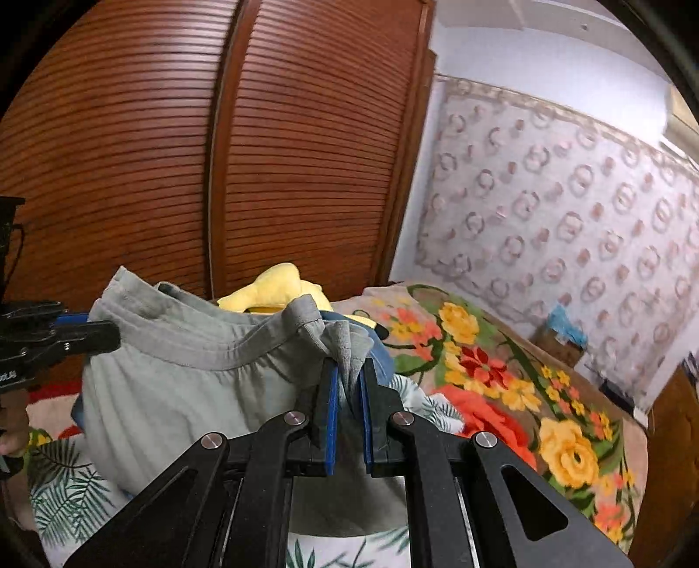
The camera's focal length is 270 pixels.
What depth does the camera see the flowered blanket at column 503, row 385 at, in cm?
79
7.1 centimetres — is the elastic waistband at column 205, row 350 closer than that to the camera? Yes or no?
No
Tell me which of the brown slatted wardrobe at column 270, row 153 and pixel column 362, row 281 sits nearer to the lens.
brown slatted wardrobe at column 270, row 153
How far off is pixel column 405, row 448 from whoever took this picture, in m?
0.07
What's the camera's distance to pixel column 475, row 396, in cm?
73
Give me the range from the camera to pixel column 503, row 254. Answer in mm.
1694
